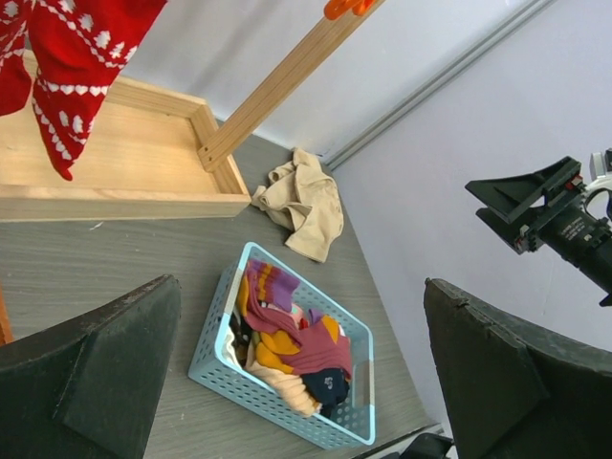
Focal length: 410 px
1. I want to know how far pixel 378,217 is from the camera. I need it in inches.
Around 42.6 inches
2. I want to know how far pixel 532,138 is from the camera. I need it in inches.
Around 34.4 inches
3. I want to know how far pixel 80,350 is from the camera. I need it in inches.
Around 3.3 inches
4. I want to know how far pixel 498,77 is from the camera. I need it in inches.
Around 37.2 inches
